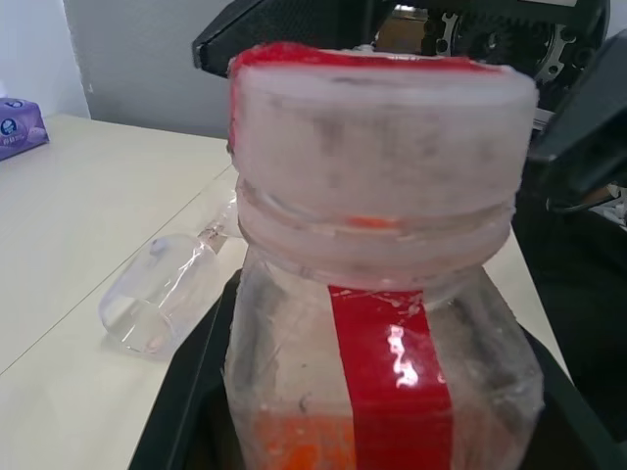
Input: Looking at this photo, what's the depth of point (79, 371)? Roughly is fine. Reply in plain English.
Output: In camera coordinates, point (79, 371) has a depth of 10 in.
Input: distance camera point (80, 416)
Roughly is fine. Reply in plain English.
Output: The range from the camera to point (80, 416) is 9 in.
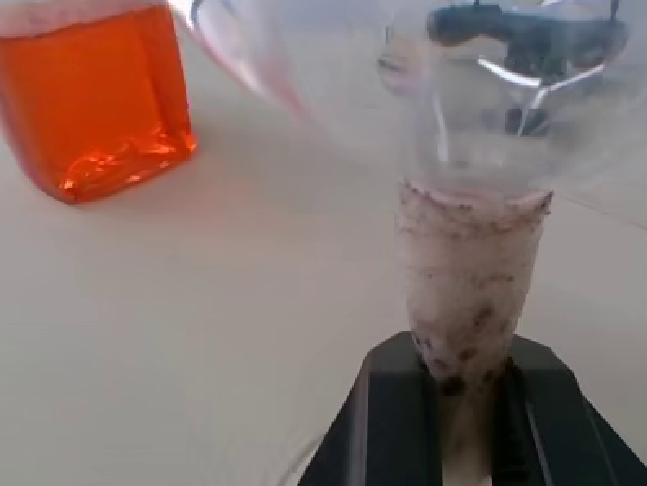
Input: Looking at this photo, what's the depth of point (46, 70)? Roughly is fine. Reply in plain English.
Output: In camera coordinates, point (46, 70) has a depth of 8 in.
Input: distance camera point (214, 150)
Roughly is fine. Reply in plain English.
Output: The range from the camera to point (214, 150) is 9 in.
